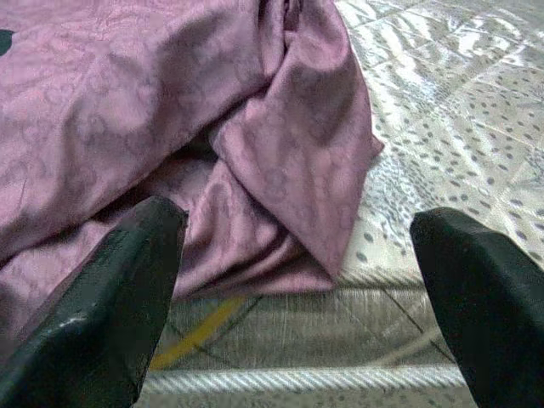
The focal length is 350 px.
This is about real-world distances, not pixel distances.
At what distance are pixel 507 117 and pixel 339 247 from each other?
11.50 inches

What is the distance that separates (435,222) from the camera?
8.8 centimetres

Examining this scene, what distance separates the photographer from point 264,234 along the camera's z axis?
0.589 ft

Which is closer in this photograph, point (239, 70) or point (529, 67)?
point (239, 70)

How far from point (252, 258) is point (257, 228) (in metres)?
0.016

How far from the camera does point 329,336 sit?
214mm

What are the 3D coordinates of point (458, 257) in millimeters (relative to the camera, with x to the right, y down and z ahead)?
(41, 12, 77)

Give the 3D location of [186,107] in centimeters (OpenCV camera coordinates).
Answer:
(-4.5, -4.9, 18.2)

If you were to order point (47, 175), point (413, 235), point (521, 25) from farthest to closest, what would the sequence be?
point (521, 25) > point (47, 175) > point (413, 235)

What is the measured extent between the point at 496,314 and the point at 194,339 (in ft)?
0.565

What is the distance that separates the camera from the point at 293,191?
0.590 feet

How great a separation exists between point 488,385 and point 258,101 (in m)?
0.150

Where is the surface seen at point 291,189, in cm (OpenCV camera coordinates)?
(1.0, -0.6, 18.0)

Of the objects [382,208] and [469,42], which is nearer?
[382,208]

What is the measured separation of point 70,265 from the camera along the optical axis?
165 millimetres

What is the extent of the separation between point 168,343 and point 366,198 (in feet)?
0.548

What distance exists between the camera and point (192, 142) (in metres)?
0.199

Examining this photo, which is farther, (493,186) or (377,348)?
(493,186)

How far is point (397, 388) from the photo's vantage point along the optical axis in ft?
0.772

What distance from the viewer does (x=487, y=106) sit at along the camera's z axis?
377 millimetres

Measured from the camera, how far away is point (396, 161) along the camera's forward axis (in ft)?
0.978

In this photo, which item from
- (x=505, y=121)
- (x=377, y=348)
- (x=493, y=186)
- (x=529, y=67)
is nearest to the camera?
(x=377, y=348)

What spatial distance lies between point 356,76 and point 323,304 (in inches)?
5.26
